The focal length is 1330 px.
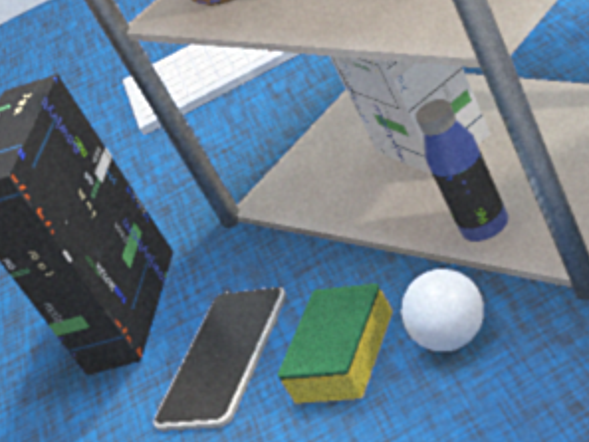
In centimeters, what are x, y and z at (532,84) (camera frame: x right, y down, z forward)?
(22.6, -13.1, 124.8)

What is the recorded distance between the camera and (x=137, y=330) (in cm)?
120.0

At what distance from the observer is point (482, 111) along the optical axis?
124.8cm

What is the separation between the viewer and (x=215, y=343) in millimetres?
1152

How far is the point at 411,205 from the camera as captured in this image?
3.882ft

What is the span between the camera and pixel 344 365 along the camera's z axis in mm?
1017

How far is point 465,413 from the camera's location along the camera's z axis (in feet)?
3.19

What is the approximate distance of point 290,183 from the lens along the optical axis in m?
1.29

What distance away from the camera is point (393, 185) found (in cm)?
121.9

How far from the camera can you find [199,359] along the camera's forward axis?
45.07 inches
